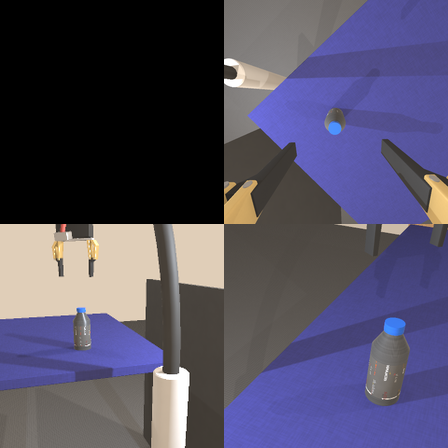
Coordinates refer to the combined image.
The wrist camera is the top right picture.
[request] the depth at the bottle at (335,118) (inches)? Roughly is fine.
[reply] 9 in from the camera.
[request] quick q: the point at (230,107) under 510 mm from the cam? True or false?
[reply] False
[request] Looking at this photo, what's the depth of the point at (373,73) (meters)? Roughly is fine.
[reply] 0.33 m.
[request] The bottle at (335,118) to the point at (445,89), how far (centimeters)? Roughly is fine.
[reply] That's roughly 41 cm.
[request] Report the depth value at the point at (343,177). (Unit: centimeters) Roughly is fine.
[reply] The camera is 41 cm from the point at (343,177).
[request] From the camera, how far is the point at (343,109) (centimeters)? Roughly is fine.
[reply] It's about 36 cm away.
